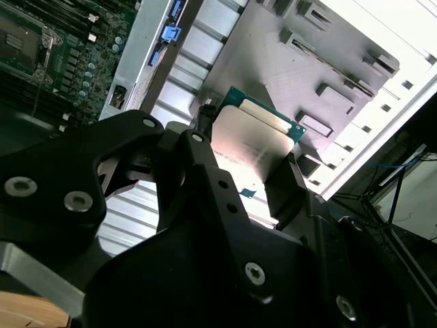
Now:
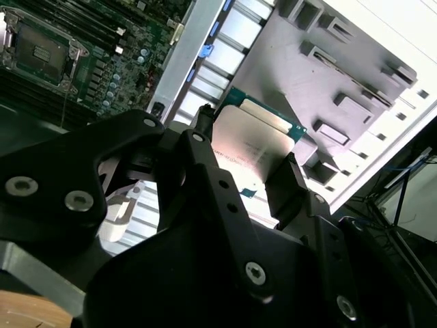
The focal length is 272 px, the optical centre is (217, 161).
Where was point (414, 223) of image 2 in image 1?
[409, 221]
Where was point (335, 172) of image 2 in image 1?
[318, 165]
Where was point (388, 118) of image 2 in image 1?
[373, 109]
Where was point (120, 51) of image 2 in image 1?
[93, 39]
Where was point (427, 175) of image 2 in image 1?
[422, 173]
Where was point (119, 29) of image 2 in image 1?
[90, 16]
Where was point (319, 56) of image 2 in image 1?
[297, 44]
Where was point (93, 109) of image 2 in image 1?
[70, 100]
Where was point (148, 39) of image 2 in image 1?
[122, 26]
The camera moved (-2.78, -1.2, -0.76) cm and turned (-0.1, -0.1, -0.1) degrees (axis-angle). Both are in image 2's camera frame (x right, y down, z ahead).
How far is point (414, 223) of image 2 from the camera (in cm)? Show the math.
Match in image 1: (409, 221)
Lens distortion: small
Corrected for the turn = (409, 221) rotated by (0.1, 0.1, 0.1) degrees = (410, 221)
Shift in x = 410 - 414 = -4 px, too small to triangulate
Estimated depth ≈ 149.3 cm
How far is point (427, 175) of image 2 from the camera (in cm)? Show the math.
Match in image 1: (422, 173)
Lens distortion: small
Corrected for the turn = (422, 173) rotated by (0.1, 0.1, 0.1) degrees = (423, 173)
Shift in x = 423 - 427 = -4 px, too small to triangulate
Estimated depth ≈ 129.8 cm
